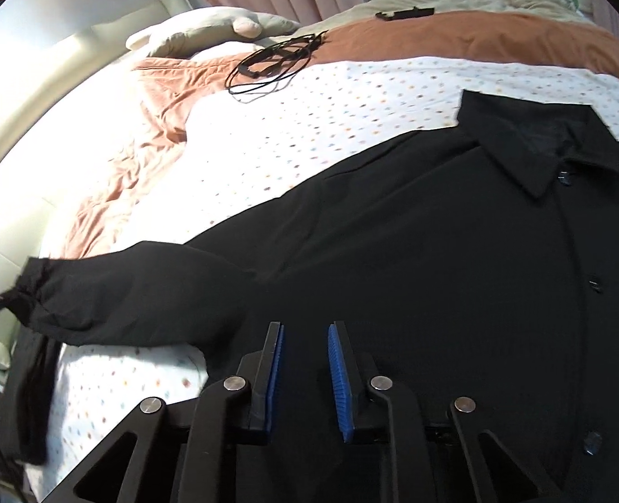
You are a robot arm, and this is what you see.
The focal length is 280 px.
the dotted sheet located at [347, 99] z-depth: 37.9 cm
further back: the black shirt located at [459, 266] or point [154, 121]: point [154, 121]
point [351, 120] depth from viewpoint: 34.1 cm
point [387, 298] depth from viewpoint: 15.4 cm
camera depth of point [343, 36]: 44.2 cm
measured depth of point [276, 242]: 22.7 cm
